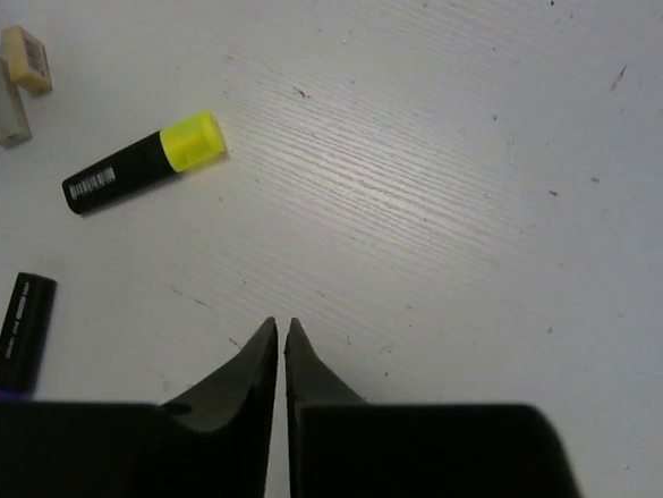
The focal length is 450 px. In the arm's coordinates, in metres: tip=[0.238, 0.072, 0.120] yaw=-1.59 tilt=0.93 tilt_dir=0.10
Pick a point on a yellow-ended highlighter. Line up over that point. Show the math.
Yellow-ended highlighter: at (188, 144)
Going straight down, the gripper lands at: (320, 314)
Offset right in the picture ≈ -0.075 m
Offset up in the picture ≈ 0.097 m
Picture right, in the arm's axes = (cos(yaw), sin(yaw)) = (cos(-1.59), sin(-1.59)) = (-0.019, -1.000)
Picture up, in the arm's axes = (-sin(yaw), cos(yaw)) = (1.000, -0.019)
Move = offset right · picture right + offset up · picture up = -0.075 · (-0.019, -1.000) + 0.097 · (1.000, -0.019) = (0.098, 0.073) m
New position = tip + move = (0.238, 0.072) + (0.098, 0.073) = (0.336, 0.145) m
Length of the move = √(0.098² + 0.073²) = 0.122 m
Already lined up (within 0.02 m)? 0.122 ≥ 0.02, so no
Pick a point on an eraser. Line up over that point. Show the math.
Eraser: at (24, 53)
Going straight down, the gripper lands at: (320, 314)
Offset right in the picture ≈ -0.180 m
Offset up in the picture ≈ 0.156 m
Picture right, in the arm's axes = (cos(yaw), sin(yaw)) = (cos(-1.59), sin(-1.59)) = (-0.019, -1.000)
Picture up, in the arm's axes = (-sin(yaw), cos(yaw)) = (1.000, -0.019)
Move = offset right · picture right + offset up · picture up = -0.180 · (-0.019, -1.000) + 0.156 · (1.000, -0.019) = (0.159, 0.177) m
New position = tip + move = (0.238, 0.072) + (0.159, 0.177) = (0.397, 0.249) m
Length of the move = √(0.159² + 0.177²) = 0.238 m
Already lined up (within 0.02 m)? 0.238 ≥ 0.02, so no
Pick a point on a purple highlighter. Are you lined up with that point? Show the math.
Purple highlighter: at (17, 360)
Going straight down, the gripper lands at: (320, 314)
Offset right in the picture ≈ -0.188 m
Offset up in the picture ≈ -0.032 m
Picture right, in the arm's axes = (cos(yaw), sin(yaw)) = (cos(-1.59), sin(-1.59)) = (-0.019, -1.000)
Picture up, in the arm's axes = (-sin(yaw), cos(yaw)) = (1.000, -0.019)
Move = offset right · picture right + offset up · picture up = -0.188 · (-0.019, -1.000) + (-0.032) · (1.000, -0.019) = (-0.028, 0.189) m
New position = tip + move = (0.238, 0.072) + (-0.028, 0.189) = (0.210, 0.261) m
Length of the move = √((-0.028)² + 0.189²) = 0.191 m
Lined up (within 0.02 m)? 0.191 ≥ 0.02, so no
